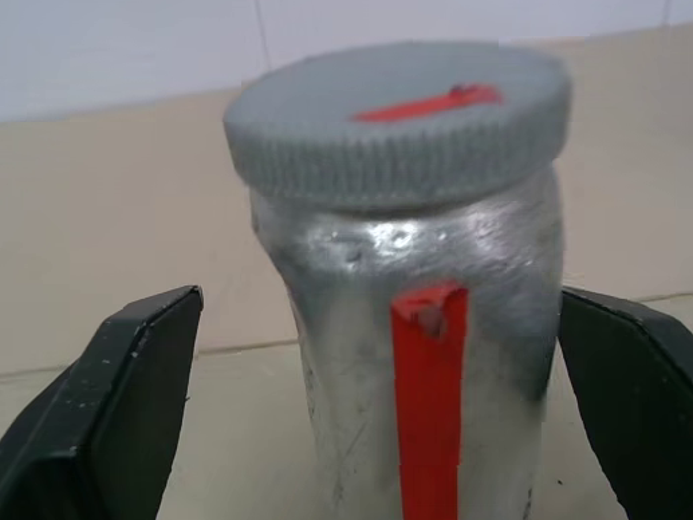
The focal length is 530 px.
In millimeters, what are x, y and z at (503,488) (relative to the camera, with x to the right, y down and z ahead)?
(28, 41, 93)

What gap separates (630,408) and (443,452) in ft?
0.089

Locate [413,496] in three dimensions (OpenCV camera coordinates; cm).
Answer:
(1.0, 3.5, 7.7)

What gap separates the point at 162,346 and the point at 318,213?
1.29 inches

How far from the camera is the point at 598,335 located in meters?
0.083

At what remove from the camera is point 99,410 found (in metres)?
0.059

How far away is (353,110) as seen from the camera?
0.203 ft

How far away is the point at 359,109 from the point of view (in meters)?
0.062

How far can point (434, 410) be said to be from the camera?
73 millimetres

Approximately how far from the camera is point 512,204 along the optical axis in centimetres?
7.7

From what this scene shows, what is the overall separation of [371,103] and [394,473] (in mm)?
54

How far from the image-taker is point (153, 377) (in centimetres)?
7.2

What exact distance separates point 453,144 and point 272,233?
2.7 cm

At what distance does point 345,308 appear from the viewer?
0.228ft

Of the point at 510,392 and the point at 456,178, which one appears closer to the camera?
the point at 456,178

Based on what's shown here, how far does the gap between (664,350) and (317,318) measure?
0.046 m

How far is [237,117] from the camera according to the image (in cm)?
6.0

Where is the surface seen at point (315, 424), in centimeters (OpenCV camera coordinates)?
(-0.6, 2.9, 9.3)

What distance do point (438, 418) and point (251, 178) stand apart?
0.042 meters
